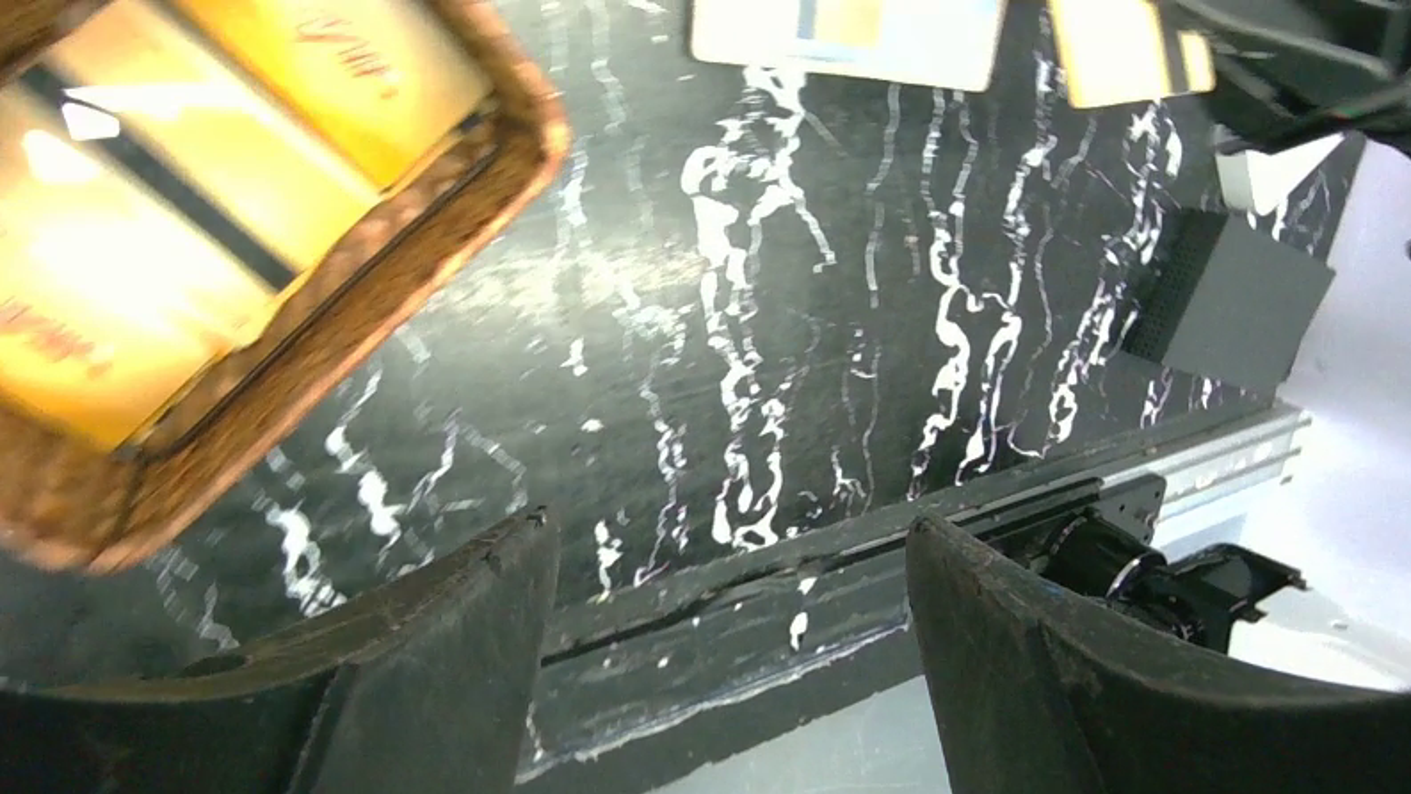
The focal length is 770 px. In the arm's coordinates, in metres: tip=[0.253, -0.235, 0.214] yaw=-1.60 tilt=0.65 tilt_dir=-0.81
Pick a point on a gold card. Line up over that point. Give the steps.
Gold card: at (358, 61)
Going straight down, the gripper lands at: (496, 292)
Error right in the picture ≈ -0.037 m
Error up in the picture ≈ 0.085 m
Picture right, in the arm's axes = (cos(yaw), sin(yaw)) = (cos(-1.60), sin(-1.60)) = (-0.029, -1.000)
Picture up, in the arm's axes = (-sin(yaw), cos(yaw)) = (1.000, -0.029)
Move = error right × picture right + error up × picture up = -0.037 × (-0.029, -1.000) + 0.085 × (1.000, -0.029) = (0.086, 0.035) m
Target = tip + move = (0.253, -0.235) + (0.086, 0.035) = (0.339, -0.200) m
Distance to move = √(0.086² + 0.035²) = 0.093 m
Lined up before moving (within 0.02 m)? 0.093 ≥ 0.02, so no
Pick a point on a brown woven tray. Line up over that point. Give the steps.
Brown woven tray: at (96, 508)
Going straight down, the gripper lands at: (496, 292)
Error right in the picture ≈ -0.136 m
Error up in the picture ≈ -0.039 m
Picture right, in the arm's axes = (cos(yaw), sin(yaw)) = (cos(-1.60), sin(-1.60)) = (-0.029, -1.000)
Picture up, in the arm's axes = (-sin(yaw), cos(yaw)) = (1.000, -0.029)
Move = error right × picture right + error up × picture up = -0.136 × (-0.029, -1.000) + (-0.039) × (1.000, -0.029) = (-0.035, 0.137) m
Target = tip + move = (0.253, -0.235) + (-0.035, 0.137) = (0.218, -0.098) m
Distance to move = √((-0.035)² + 0.137²) = 0.141 m
Lined up before moving (within 0.02 m)? 0.141 ≥ 0.02, so no
